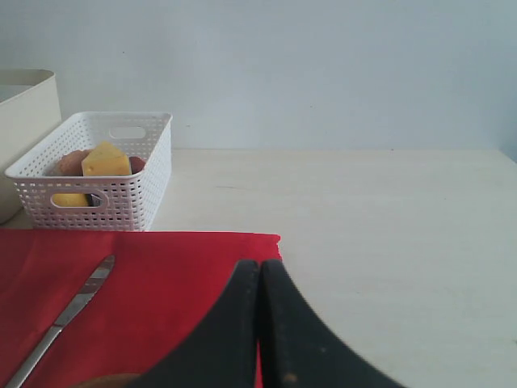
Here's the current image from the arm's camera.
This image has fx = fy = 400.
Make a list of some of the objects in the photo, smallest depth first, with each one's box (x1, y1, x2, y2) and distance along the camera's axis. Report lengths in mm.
1. red cloth: [0, 230, 280, 388]; 393 mm
2. silver knife: [5, 255, 115, 388]; 407 mm
3. yellow object: [52, 193, 89, 207]; 438 mm
4. white plastic basket: [6, 112, 172, 231]; 443 mm
5. yellow object: [82, 141, 132, 176]; 468 mm
6. brown round object: [57, 150, 91, 176]; 494 mm
7. white bin: [0, 69, 61, 223]; 506 mm
8. brown round object: [129, 156, 145, 174]; 581 mm

